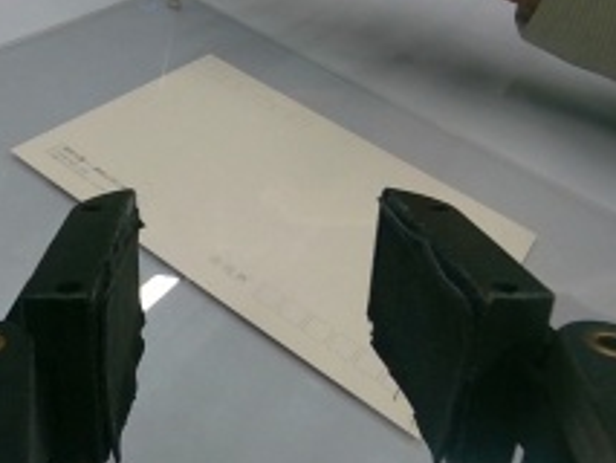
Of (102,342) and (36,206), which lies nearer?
(102,342)

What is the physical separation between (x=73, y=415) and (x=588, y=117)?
0.389 metres

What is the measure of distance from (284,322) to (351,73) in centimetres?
19.7

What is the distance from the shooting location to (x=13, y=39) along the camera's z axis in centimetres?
30.0

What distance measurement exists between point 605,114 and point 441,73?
0.104m

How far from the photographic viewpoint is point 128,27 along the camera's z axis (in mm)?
339

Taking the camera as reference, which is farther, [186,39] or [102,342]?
[186,39]

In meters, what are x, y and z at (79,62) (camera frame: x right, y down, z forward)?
(-0.112, -0.083, 0.300)

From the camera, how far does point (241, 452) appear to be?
0.173 metres

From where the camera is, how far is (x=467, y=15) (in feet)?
1.569

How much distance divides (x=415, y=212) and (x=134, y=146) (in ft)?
0.606

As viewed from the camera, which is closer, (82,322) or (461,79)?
(82,322)

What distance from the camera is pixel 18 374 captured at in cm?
6.6

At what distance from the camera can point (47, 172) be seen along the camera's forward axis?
0.235 m

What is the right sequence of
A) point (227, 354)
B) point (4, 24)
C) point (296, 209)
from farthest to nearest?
point (4, 24), point (296, 209), point (227, 354)

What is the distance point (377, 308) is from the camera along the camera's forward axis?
11.8cm

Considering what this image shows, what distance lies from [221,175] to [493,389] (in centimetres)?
19.2

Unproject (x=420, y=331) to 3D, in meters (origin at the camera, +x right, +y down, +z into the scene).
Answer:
(0.017, 0.015, 0.099)

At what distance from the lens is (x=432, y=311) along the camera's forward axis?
9.5cm

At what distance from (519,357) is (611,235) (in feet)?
0.828

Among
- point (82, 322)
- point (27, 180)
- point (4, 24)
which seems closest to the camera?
point (82, 322)

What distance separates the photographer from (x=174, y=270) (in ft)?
0.711

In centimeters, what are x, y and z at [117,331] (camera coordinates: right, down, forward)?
(-2.7, 1.4, 8.6)
